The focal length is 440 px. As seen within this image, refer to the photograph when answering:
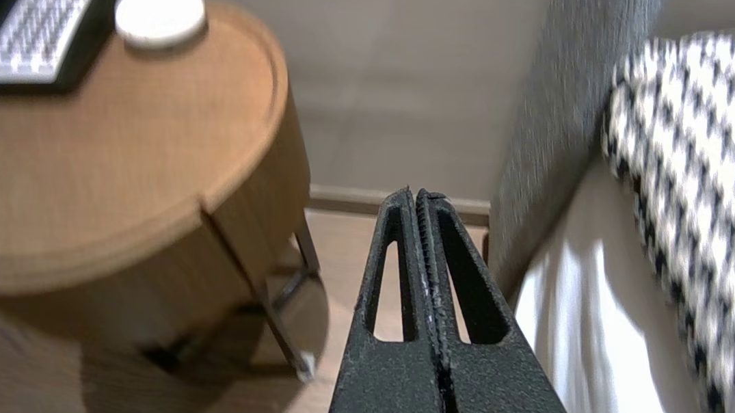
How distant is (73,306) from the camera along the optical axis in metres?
0.355

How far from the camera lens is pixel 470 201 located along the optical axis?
2.689 ft

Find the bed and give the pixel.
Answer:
(586, 329)

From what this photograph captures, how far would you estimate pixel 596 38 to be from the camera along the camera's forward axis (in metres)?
0.313

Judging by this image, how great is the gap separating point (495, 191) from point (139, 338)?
1.953 feet

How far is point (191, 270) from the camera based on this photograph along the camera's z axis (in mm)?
392

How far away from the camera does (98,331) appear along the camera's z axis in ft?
1.262

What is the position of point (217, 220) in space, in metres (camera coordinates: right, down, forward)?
(-0.133, 0.013, 0.387)

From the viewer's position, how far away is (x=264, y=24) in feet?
2.017

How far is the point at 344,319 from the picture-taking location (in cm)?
90.7

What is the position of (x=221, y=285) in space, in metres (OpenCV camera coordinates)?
(-0.145, 0.079, 0.433)

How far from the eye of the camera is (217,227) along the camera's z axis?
39.4 centimetres
